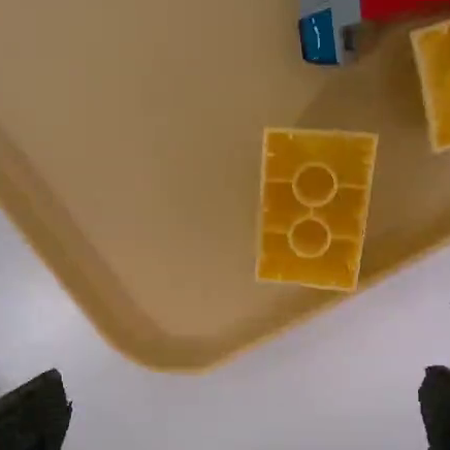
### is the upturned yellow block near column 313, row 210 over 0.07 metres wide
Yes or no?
no

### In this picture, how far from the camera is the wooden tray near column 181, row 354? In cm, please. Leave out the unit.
17.1

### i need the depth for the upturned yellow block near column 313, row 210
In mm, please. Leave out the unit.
126

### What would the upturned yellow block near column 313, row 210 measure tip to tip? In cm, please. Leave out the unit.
4.8

